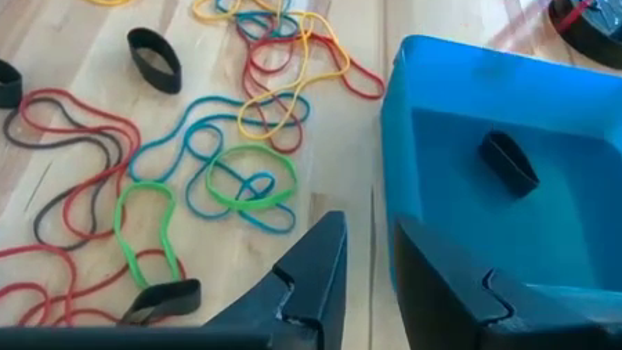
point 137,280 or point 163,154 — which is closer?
point 137,280

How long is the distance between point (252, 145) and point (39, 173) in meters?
0.131

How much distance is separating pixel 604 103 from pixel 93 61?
0.413m

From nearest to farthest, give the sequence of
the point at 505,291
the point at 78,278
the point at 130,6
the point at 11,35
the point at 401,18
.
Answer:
the point at 505,291
the point at 78,278
the point at 11,35
the point at 130,6
the point at 401,18

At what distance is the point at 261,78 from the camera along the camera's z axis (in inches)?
14.10

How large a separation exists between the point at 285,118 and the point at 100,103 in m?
0.128

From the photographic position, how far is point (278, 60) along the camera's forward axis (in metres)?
0.372

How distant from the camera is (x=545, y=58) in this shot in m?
0.452

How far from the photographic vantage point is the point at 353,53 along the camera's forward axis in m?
0.395

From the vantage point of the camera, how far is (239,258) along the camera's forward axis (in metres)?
0.279

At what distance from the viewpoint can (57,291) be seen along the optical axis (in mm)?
250

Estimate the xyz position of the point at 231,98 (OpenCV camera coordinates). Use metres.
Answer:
(-0.059, -0.057, 0.341)

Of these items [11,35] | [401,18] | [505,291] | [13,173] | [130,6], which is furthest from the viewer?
[401,18]

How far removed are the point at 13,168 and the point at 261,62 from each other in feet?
0.610

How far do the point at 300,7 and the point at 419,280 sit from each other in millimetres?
372

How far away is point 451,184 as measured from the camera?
1.112 ft

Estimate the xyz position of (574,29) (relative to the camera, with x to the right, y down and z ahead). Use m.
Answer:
(0.287, -0.158, 0.467)

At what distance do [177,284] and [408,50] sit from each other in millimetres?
221

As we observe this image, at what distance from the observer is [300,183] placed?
31.5cm

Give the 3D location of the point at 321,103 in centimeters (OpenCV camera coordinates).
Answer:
(0.9, -5.7, 35.7)

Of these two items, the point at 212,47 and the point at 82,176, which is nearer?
the point at 82,176

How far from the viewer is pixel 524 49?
0.452 metres

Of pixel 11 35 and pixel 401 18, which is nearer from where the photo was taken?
pixel 11 35
